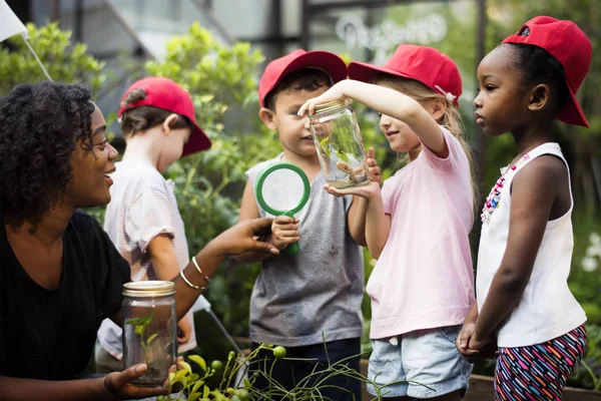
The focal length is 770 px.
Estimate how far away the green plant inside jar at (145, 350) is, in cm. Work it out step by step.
Edges: (148, 313), (148, 386)
Physical size ≈ 16.5 cm
Size in the image = 386 - 313 = 73 px
Distance = focal length * physical size / size in the image = 770 * 16.5 / 73 = 174.0 cm
